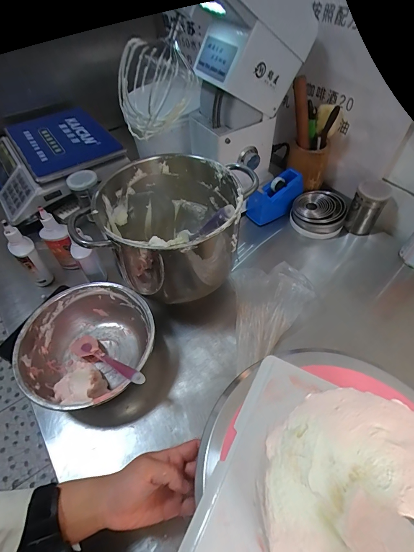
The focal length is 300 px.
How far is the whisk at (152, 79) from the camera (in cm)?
55.6
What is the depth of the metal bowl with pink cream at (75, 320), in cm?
50.8
